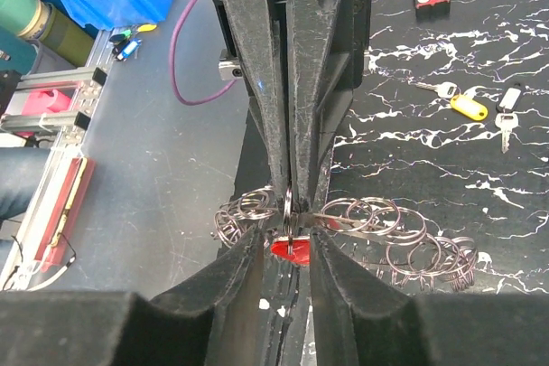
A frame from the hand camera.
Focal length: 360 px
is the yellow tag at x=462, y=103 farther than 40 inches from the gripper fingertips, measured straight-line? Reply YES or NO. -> NO
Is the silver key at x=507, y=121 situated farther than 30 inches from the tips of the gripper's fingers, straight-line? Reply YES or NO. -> NO
